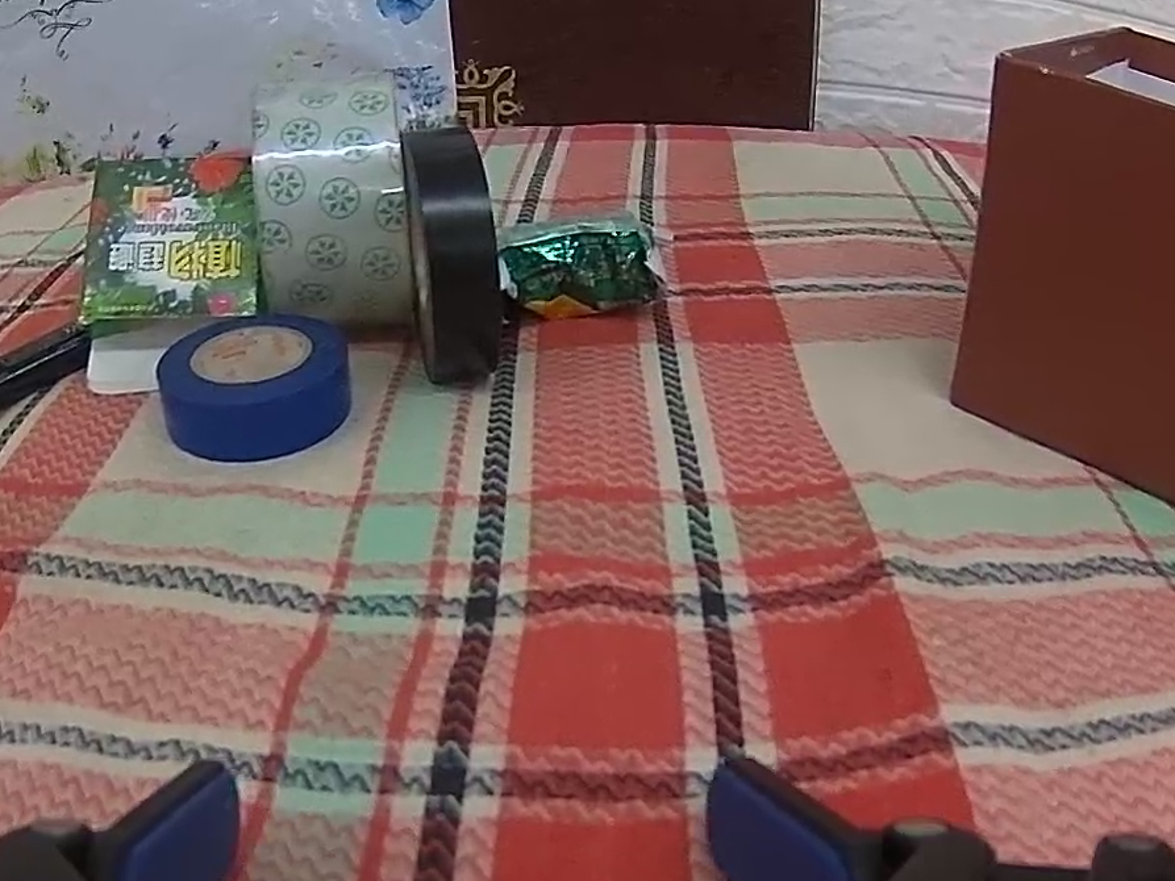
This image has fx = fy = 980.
Question: A point one quarter of the way from the blue tape roll at pixel (254, 384) toward the green foil packet at pixel (580, 270) lies on which side of the blue tape roll at pixel (254, 384), left or right?
Answer: right

Question: A tool is carried from the blue tape roll at pixel (254, 384) straight over to the green foil packet at pixel (580, 270). Does it head right or left in the picture?
Answer: right

Question: If the photo is trimmed a little at a time from the top, which of the blue tape roll at pixel (254, 384) or the black tape roll at pixel (455, 250) gets cut off first?
Answer: the black tape roll

